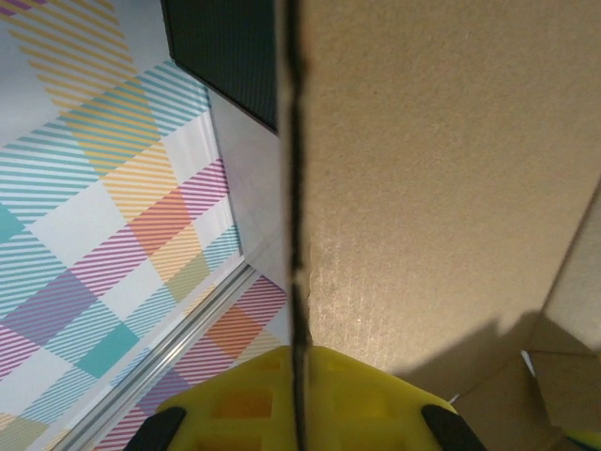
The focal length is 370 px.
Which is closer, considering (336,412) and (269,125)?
(336,412)

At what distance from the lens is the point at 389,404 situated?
0.215 ft

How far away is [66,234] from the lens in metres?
0.419

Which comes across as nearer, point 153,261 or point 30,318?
point 30,318

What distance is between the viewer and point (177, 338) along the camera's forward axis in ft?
2.419

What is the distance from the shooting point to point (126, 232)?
49.4cm

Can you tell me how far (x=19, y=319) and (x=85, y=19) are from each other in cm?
34.2

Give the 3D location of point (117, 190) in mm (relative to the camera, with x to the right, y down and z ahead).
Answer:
(-216, -44, 444)

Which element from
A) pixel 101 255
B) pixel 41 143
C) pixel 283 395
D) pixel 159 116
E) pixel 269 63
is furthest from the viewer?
pixel 101 255

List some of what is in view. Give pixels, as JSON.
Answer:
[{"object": "cardboard", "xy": [441, 169]}]

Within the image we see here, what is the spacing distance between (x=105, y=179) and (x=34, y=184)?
7.5 cm

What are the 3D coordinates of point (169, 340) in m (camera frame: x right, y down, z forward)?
(-0.252, 0.226, 0.732)

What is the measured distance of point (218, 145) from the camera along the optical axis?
1.762 ft

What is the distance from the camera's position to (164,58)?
1.305 ft

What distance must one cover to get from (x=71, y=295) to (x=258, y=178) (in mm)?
291

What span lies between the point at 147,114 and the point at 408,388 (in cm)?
43.0

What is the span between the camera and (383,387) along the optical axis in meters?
0.069

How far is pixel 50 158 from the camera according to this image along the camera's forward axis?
358mm
